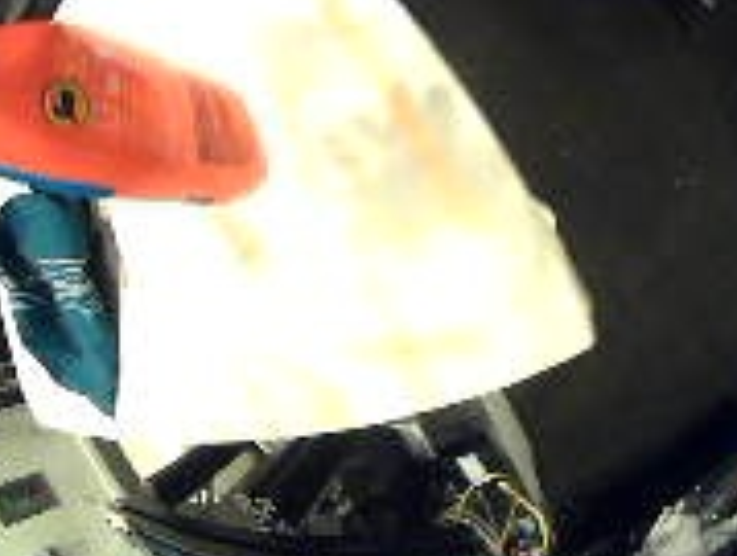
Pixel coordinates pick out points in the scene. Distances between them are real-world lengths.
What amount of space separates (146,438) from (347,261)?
0.373 metres

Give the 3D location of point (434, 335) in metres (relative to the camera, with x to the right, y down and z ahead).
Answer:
(0.039, 0.035, 0.184)

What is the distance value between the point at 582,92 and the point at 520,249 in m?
0.790

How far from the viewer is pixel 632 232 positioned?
644 mm

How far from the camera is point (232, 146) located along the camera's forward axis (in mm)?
163

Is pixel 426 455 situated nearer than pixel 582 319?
No

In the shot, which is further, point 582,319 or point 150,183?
point 582,319

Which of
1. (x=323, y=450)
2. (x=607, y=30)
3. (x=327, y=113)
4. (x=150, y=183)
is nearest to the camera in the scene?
(x=150, y=183)

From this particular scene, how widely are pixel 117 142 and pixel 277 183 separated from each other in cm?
11.2

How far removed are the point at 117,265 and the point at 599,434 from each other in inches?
46.75

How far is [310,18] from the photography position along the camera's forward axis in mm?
165

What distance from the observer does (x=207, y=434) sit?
273mm

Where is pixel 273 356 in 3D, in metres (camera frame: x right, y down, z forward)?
(-0.069, 0.060, 0.225)

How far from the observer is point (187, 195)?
0.480ft

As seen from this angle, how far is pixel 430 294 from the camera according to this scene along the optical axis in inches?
7.07

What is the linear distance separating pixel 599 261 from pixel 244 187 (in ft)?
2.760

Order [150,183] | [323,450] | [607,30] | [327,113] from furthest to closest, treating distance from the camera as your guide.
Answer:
1. [607,30]
2. [323,450]
3. [327,113]
4. [150,183]

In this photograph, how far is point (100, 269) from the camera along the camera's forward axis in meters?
0.294

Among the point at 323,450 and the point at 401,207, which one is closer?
the point at 401,207

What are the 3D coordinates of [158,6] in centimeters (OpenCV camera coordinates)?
(-24.4, -29.3, 21.1)

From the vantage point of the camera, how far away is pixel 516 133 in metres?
0.685

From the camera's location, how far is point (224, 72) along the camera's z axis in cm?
19.5

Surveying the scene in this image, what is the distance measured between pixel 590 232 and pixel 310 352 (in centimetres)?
77.9
